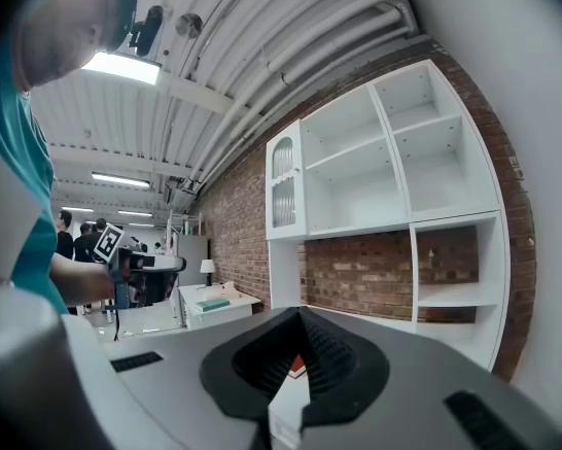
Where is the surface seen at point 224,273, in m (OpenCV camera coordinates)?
(-0.810, 0.681, 2.125)

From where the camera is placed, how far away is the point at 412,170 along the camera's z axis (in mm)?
547

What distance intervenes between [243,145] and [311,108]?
1113 millimetres

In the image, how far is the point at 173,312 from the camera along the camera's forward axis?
8.264ft

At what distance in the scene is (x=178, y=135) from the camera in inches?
80.80

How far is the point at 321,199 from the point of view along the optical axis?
0.788 meters

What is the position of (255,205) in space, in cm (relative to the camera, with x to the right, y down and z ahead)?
(-26.5, -20.5, 163.2)

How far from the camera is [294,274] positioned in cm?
97.6

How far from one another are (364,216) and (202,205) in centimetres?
348.3

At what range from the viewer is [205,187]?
331.0 centimetres

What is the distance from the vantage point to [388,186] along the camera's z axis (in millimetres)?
628

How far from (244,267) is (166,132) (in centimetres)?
231.7

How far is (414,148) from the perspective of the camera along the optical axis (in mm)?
471

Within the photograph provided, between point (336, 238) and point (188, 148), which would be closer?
point (336, 238)

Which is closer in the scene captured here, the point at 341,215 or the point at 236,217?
the point at 341,215

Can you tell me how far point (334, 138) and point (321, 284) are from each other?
0.945 meters

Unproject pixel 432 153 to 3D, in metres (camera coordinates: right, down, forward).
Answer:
(0.653, -0.329, 0.470)

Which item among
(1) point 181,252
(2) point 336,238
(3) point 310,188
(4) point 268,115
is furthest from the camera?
(1) point 181,252

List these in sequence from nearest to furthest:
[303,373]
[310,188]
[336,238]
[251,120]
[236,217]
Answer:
[303,373] < [310,188] < [336,238] < [251,120] < [236,217]

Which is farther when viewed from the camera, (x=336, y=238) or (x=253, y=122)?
(x=253, y=122)

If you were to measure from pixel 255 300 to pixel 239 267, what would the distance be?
1.742 ft

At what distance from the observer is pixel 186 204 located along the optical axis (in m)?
4.129

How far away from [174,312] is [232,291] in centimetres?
210.2
